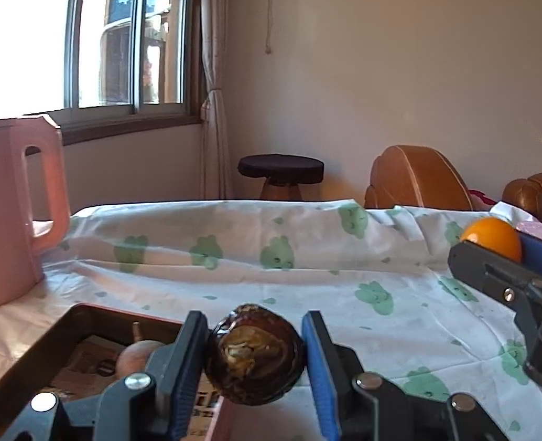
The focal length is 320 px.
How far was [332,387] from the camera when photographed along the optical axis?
7.4cm

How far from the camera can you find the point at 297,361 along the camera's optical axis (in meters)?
0.10

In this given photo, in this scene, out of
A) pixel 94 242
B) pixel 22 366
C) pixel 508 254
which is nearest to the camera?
pixel 508 254

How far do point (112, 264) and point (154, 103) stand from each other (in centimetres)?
174.7

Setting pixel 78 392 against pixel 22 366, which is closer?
pixel 22 366

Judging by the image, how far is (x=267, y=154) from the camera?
238.7 centimetres

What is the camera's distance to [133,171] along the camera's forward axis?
1611 mm

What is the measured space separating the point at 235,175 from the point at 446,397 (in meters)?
2.41

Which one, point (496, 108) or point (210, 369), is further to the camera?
point (496, 108)

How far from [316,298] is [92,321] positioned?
229 mm

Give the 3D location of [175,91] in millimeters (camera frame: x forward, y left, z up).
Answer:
(2055, 659, 917)

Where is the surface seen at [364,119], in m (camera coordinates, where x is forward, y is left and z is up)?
(2.313, -0.722, 0.775)

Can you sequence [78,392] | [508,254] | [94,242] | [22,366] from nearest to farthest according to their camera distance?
[508,254]
[22,366]
[78,392]
[94,242]

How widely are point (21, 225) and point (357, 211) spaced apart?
448 millimetres

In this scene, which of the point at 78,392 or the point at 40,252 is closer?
the point at 78,392

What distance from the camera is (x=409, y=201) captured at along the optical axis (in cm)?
132.6

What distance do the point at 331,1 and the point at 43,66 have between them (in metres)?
2.09

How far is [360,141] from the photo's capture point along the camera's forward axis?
7.765 feet

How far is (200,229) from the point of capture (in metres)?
0.41

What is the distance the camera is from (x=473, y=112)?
206.9 centimetres

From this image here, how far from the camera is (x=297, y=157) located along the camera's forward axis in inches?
90.87

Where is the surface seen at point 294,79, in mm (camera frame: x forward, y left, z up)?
(2337, -195, 1106)

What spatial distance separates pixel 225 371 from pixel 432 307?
1.004 feet
